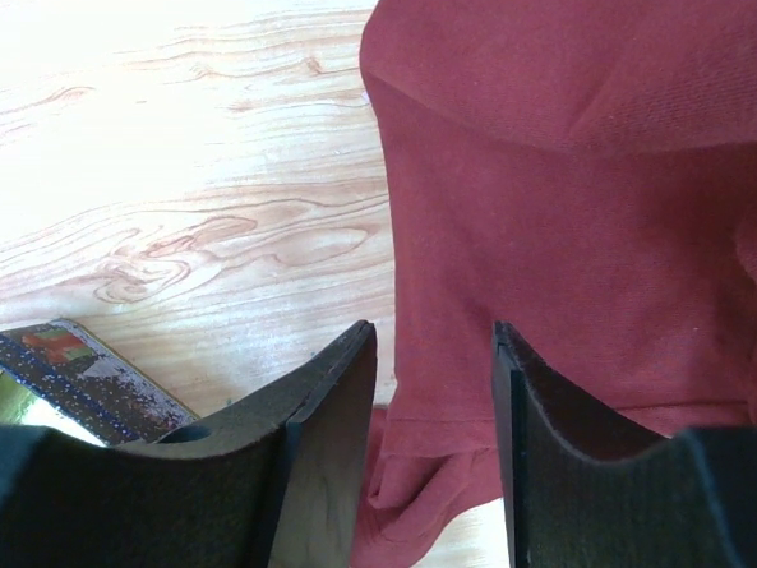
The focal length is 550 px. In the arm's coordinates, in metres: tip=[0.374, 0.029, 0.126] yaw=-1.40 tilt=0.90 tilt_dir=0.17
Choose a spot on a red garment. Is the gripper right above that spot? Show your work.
Red garment: at (691, 138)
Going straight down, the gripper lands at: (439, 320)
Offset right in the picture ~ 0.052 m
Offset up in the picture ~ 0.042 m
Picture right, in the arm's axes = (cos(yaw), sin(yaw)) = (cos(-1.40), sin(-1.40)) = (0.170, -0.985)
Picture up, in the arm's axes = (-sin(yaw), cos(yaw)) = (0.985, 0.170)
Move = offset right * picture right + offset up * picture up = 0.052 * (0.170, -0.985) + 0.042 * (0.985, 0.170) = (0.050, -0.044) m
New position = tip + move = (0.374, 0.029) + (0.050, -0.044) = (0.424, -0.015) m
Length of the move = sqrt(0.050**2 + (-0.044)**2) = 0.067 m
Lined up (within 0.02 m)? 0.067 >= 0.02, so no
